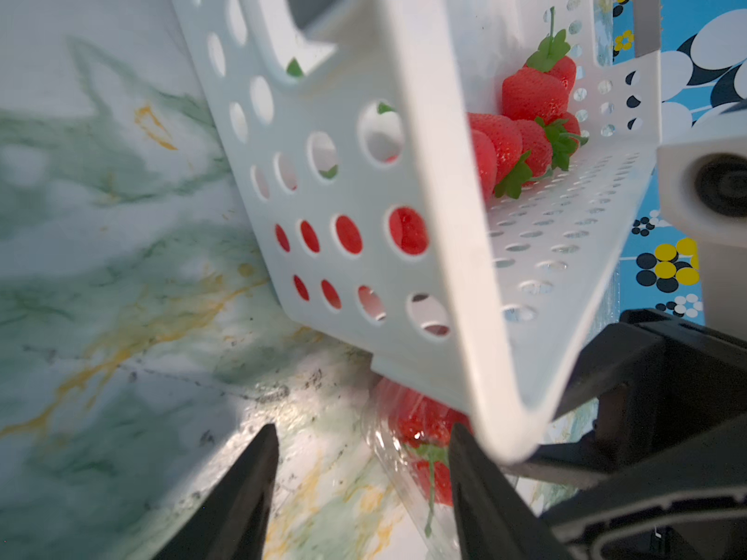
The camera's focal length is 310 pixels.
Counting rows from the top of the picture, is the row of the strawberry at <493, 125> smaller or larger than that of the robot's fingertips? smaller
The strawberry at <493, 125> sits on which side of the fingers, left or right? right
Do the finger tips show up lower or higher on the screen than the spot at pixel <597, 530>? higher
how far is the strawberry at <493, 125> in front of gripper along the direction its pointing 0.116 m
